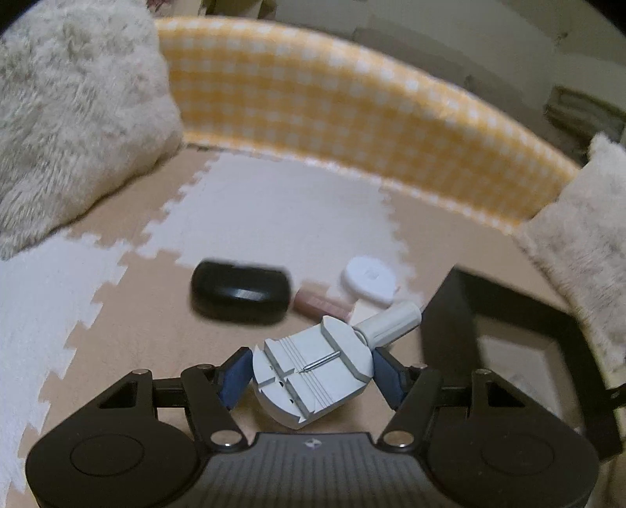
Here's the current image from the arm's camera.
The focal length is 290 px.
How far is point (x=95, y=389) from me, looking through this camera? Tell me briefly.
=> The z-distance from the camera to point (x=95, y=389) is 14.3 cm.
Say how far point (x=95, y=389) is from point (x=238, y=228). Tell me briefly.
=> The distance from point (x=95, y=389) to point (x=238, y=228) is 21.3 cm.
Tell me the distance between the camera and point (x=238, y=228). Answer in a sentence.
=> From the viewpoint of this photo, point (x=238, y=228) is 30.0 cm away.
Give the depth of point (x=71, y=270) relative to the camera. Tell me briefly.
=> The depth of point (x=71, y=270) is 19.9 cm.
